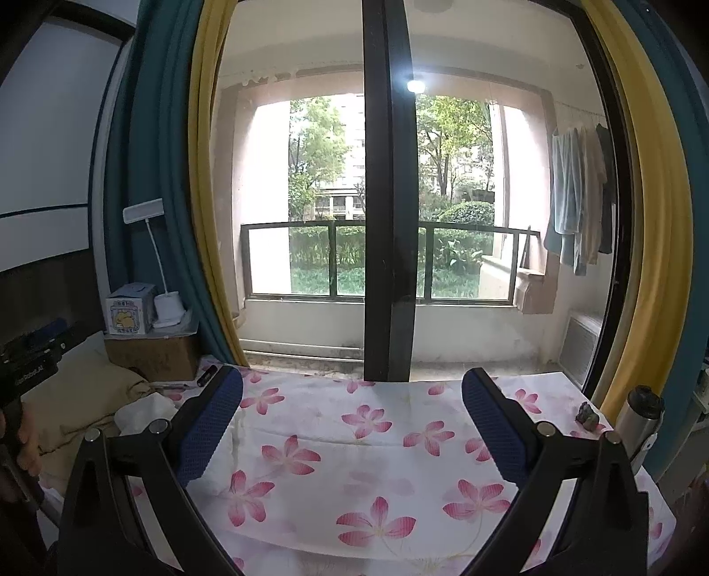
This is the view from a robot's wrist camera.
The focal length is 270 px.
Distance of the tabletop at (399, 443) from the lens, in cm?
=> 45 centimeters
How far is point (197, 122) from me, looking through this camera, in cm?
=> 44 centimeters
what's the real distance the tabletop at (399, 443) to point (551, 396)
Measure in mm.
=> 398 millimeters
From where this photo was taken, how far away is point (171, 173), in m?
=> 0.48 meters
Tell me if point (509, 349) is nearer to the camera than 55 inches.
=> no
